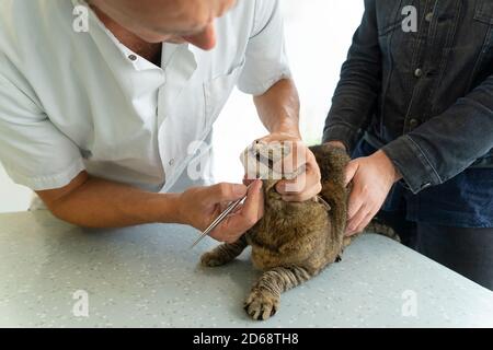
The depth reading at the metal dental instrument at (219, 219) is 114.8cm.
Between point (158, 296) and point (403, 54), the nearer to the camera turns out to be point (158, 296).
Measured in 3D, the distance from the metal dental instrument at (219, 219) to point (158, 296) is 15.6cm.
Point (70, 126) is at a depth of 118.5cm.
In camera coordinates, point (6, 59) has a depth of 108.9cm.
